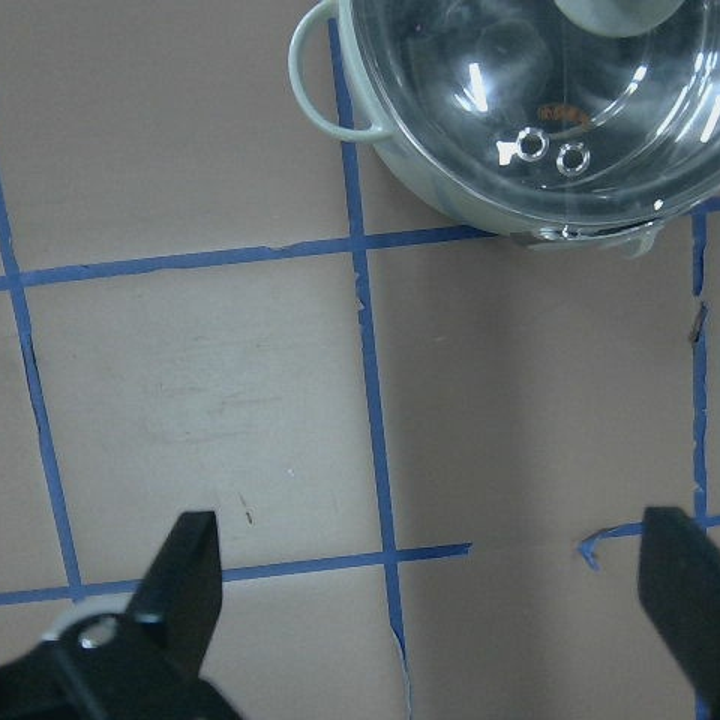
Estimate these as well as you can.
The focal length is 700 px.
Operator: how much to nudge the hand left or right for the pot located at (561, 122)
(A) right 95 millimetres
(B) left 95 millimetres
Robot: (A)
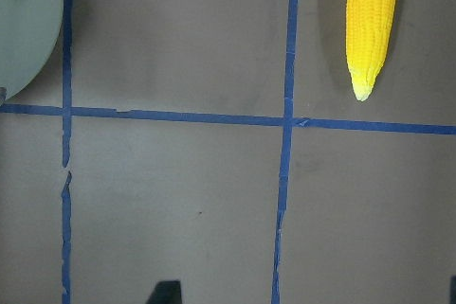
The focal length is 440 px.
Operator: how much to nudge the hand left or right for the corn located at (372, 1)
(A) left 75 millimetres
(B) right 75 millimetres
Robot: (B)
